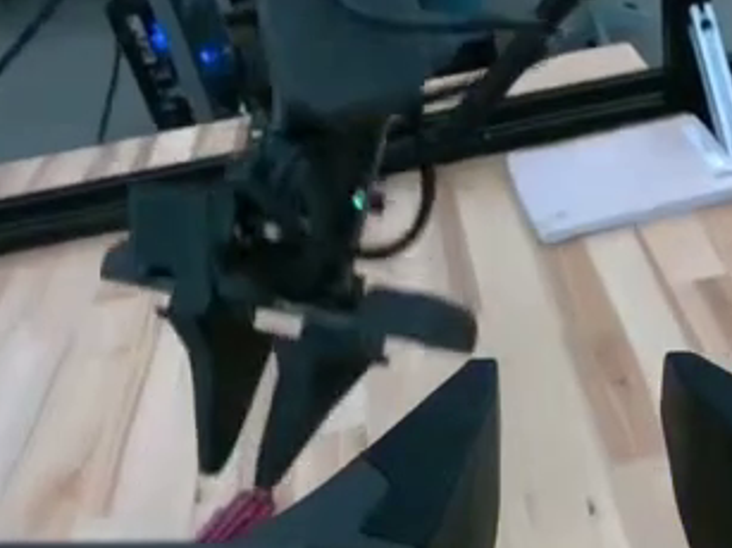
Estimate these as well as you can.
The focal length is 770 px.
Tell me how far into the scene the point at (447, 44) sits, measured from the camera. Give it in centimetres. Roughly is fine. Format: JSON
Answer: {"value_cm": 31}
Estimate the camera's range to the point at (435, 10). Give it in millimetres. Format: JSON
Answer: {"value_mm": 2482}
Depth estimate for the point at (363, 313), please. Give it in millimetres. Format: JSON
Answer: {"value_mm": 332}
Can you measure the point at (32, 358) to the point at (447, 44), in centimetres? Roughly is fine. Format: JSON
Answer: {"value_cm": 47}
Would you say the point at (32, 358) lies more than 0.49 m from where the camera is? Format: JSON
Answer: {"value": true}
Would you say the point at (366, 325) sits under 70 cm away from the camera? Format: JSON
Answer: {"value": true}
